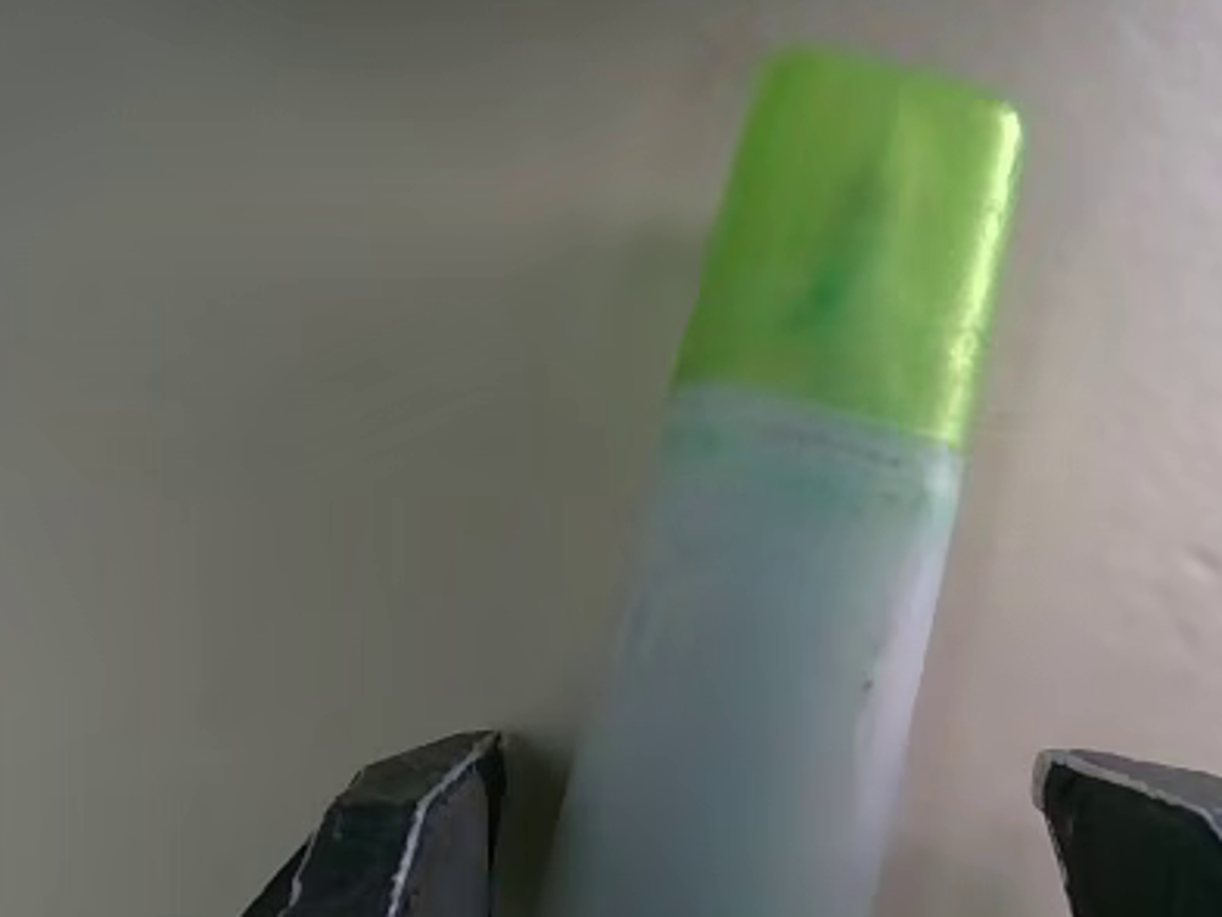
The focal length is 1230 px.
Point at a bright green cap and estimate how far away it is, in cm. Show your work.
Pixel: (862, 228)
Edge pixels: (821, 401), (898, 71)
Span in the image = sqrt((898 - 821)^2 + (401 - 71)^2) = 339 px
Physical span: about 2.7 cm
Depth = focal length * physical span / span in the image = 1230 * 2.7 / 339 = 9.8 cm
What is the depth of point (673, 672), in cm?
9.4
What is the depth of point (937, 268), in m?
0.10
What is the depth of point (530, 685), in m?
0.11
